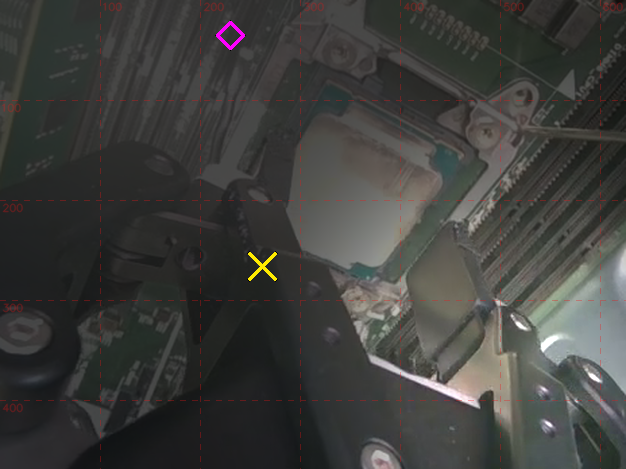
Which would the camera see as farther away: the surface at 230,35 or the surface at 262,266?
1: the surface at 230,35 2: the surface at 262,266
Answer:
1: the surface at 230,35
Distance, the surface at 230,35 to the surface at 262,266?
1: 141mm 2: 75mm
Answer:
2: 75mm
